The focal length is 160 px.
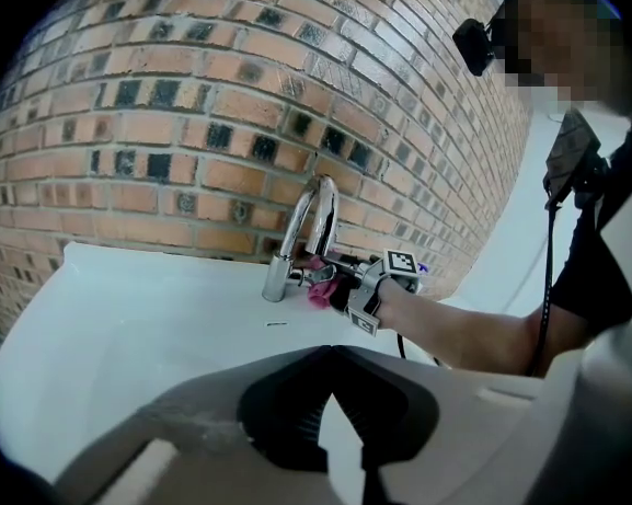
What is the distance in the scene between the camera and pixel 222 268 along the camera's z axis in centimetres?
32.7

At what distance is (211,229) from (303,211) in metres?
0.189

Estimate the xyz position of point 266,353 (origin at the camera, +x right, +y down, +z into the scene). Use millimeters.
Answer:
(-90, 180, 262)

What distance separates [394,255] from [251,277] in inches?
11.79

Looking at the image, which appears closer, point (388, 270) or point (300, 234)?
point (388, 270)

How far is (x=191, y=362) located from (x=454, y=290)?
1522mm

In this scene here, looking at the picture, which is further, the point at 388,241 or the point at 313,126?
the point at 388,241

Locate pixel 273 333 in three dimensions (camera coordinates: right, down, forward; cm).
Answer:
(-8.3, 15.5, 29.3)

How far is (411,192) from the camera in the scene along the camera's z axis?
1.368 ft

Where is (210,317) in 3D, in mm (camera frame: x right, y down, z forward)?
(-190, 114, 259)

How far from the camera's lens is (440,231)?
0.566 m

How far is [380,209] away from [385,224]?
0.167 feet

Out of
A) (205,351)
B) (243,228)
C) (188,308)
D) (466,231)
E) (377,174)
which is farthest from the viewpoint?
(466,231)

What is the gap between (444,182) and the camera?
17.39 inches

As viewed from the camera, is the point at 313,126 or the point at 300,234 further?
the point at 300,234

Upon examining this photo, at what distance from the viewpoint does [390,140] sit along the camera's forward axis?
323 mm

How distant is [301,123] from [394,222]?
355 mm

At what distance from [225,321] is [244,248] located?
0.154m

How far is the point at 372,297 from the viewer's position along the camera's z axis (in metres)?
0.257

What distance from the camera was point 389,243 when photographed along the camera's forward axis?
0.490 meters

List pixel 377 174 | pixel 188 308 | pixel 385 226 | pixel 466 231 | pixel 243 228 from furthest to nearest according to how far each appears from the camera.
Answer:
pixel 466 231
pixel 385 226
pixel 377 174
pixel 243 228
pixel 188 308

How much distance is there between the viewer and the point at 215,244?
0.314 meters

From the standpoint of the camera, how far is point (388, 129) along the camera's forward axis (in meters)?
0.308
